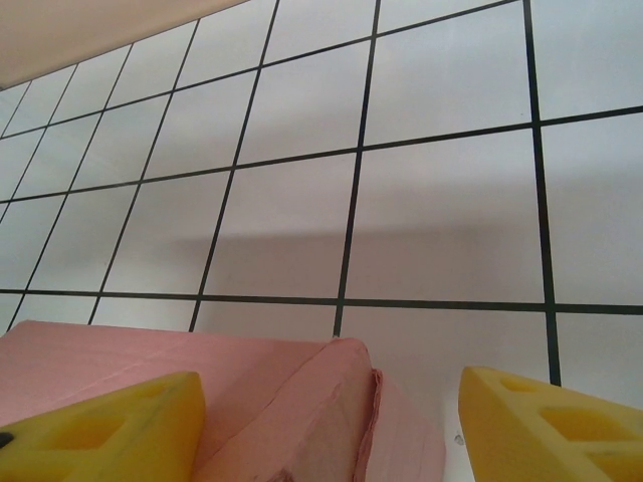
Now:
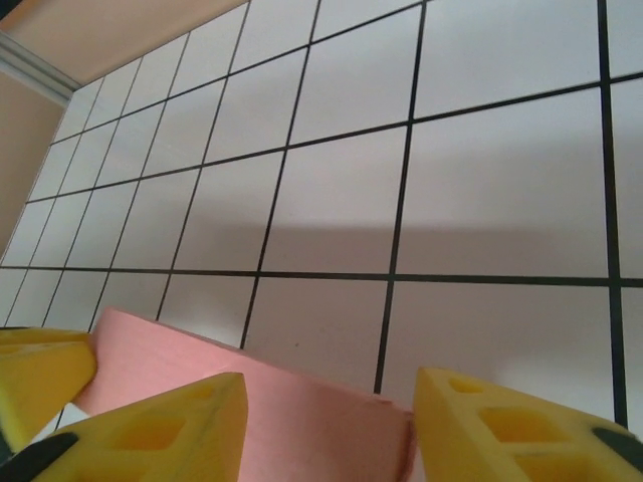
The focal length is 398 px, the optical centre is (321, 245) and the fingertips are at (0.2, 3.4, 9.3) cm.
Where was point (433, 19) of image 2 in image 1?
[380, 55]
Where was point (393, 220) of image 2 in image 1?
[342, 244]
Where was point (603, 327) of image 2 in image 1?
[541, 353]
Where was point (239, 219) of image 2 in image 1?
[180, 236]
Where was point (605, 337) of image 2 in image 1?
[543, 363]
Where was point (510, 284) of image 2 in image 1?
[455, 309]
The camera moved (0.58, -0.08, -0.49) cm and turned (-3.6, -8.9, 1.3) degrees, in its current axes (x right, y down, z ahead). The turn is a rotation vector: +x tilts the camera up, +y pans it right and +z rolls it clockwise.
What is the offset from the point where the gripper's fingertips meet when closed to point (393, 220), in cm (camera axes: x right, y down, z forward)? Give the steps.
Same point in image 1: (342, 244)
Lens distortion: small
Without the rotation = (342, 244) rotated by (3.6, 8.9, -1.3) degrees = (405, 217)
Parallax in x = 405 - 393 = 12 px
Pixels from centre = 405 - 321 = 84 px
Depth = (focal length × move right - pixels from centre × move ahead) / parallax = (398 × 0.58 - 84 × (-0.49)) / 12 = (230.84 - (-41.16)) / 12 = 272 / 12 = 22.7 cm
Right of the camera = (x - centre x) × depth / focal length = (393 - 321) × 22.7 / 398 = 4.1 cm
Down from the camera = (y - centre y) × depth / focal length = (220 - 245) × 22.7 / 398 = -1.4 cm
From the fingertips = (right, down, depth) - fingertips = (4.1, -1.4, 22.7) - (0.2, 3.4, 9.3) = (3.9, -4.8, 13.4) cm
Between the fingers? no
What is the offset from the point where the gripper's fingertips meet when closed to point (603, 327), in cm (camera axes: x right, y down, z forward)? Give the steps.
Same point in image 1: (541, 353)
Lens distortion: small
Without the rotation = (541, 353) rotated by (3.6, 8.9, -1.3) degrees = (628, 330)
Parallax in x = 628 - 603 = 25 px
Pixels from centre = 628 - 321 = 307 px
Depth = (focal length × move right - pixels from centre × move ahead) / parallax = (398 × 0.58 - 307 × (-0.49)) / 25 = (230.84 - (-150.43)) / 25 = 381.27 / 25 = 15.3 cm
Right of the camera = (x - centre x) × depth / focal length = (603 - 321) × 15.3 / 398 = 10.8 cm
Down from the camera = (y - centre y) × depth / focal length = (327 - 245) × 15.3 / 398 = 3.2 cm
From the fingertips = (right, down, depth) - fingertips = (10.8, 3.2, 15.3) - (0.2, 3.4, 9.3) = (10.6, -0.2, 6.0) cm
Between the fingers? no
